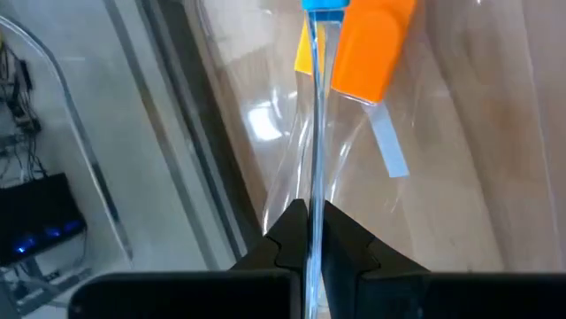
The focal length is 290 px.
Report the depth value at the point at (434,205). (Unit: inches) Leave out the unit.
5.6
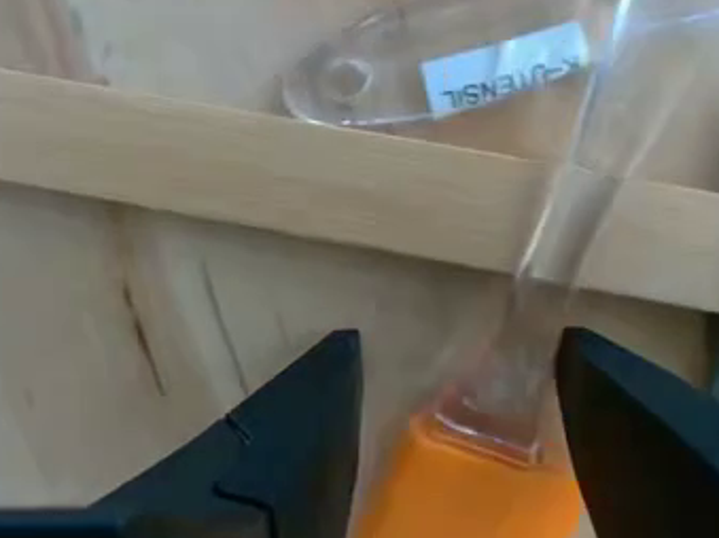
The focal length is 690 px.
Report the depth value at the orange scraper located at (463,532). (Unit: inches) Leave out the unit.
3.9
